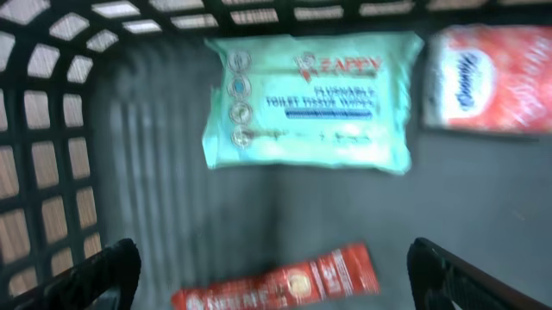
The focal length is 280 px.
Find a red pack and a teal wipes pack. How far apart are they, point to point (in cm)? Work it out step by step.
Red pack: pixel (487, 77), depth ≈ 14.7 cm
Teal wipes pack: pixel (306, 98), depth ≈ 16.2 cm
Difference in the image plane ≈ 9.5 cm
Depth difference = 16.2 - 14.7 = 1.5 cm
Straight-line distance = √(difference in the image plane² + depth difference²) = √(9.5² + 1.5²) = 9.6 cm
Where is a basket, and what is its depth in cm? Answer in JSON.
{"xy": [43, 129], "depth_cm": 17.4}
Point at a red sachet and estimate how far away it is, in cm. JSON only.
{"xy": [285, 280], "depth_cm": 19.9}
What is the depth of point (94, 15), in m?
0.156
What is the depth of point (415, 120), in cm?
17.7
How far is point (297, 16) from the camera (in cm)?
16.3
